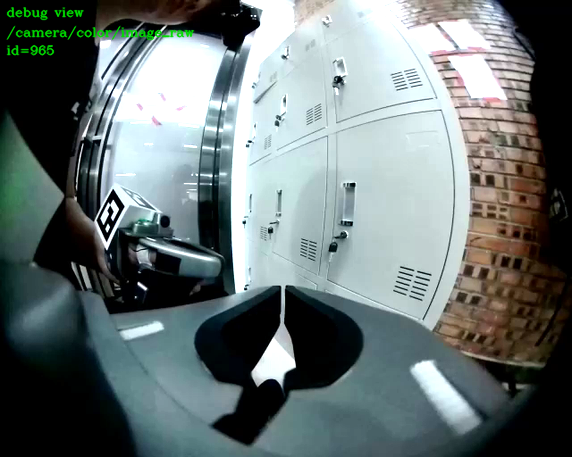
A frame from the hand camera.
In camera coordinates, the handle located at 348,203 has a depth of thirty-two centimetres.
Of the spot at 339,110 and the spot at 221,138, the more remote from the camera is the spot at 221,138.
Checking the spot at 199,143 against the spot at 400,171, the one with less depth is the spot at 400,171.
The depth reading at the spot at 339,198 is thirty-four centimetres.
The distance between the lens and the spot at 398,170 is twenty-two centimetres.
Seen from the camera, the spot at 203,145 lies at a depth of seventy-seven centimetres.
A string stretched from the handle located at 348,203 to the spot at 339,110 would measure twenty-eight centimetres.
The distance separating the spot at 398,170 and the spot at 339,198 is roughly fifteen centimetres.
